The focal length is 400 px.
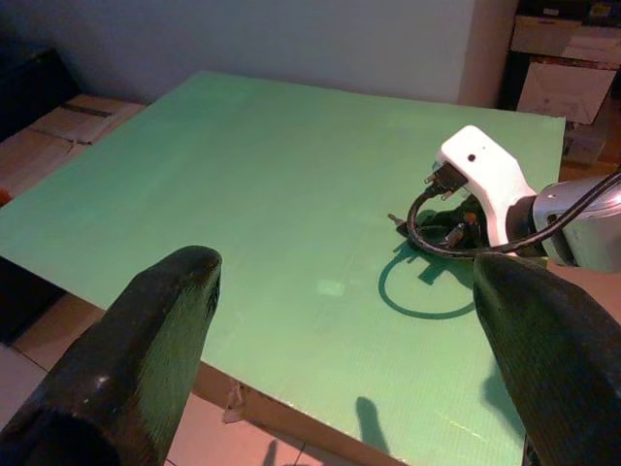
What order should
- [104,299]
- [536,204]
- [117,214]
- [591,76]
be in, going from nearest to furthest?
1. [536,204]
2. [104,299]
3. [117,214]
4. [591,76]

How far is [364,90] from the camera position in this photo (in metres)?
0.593

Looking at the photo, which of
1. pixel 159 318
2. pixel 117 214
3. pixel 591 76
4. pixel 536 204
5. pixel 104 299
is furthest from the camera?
pixel 591 76

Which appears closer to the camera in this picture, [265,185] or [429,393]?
[429,393]

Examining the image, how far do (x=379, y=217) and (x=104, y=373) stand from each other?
0.374 m

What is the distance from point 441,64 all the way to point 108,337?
554 millimetres

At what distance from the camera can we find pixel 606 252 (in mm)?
238

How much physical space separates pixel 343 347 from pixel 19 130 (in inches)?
34.20

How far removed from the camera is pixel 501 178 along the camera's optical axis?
282mm

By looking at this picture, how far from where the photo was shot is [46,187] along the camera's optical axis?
1.659 feet

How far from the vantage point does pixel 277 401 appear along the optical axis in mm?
301

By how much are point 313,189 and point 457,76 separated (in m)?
0.257

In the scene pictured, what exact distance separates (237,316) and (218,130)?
0.310 m

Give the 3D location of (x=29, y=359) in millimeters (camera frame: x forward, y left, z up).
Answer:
(887, 646, -278)

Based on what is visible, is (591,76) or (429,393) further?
(591,76)

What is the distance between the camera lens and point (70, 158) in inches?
29.25

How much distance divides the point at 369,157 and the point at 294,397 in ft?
0.979

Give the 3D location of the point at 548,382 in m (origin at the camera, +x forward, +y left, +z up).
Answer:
(0.070, -0.042, -0.026)

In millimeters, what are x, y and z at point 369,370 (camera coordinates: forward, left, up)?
(308, -43, -104)

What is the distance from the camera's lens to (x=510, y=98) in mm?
926

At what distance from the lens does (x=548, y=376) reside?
70 mm

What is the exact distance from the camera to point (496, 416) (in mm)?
275

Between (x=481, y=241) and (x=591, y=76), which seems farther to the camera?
(x=591, y=76)
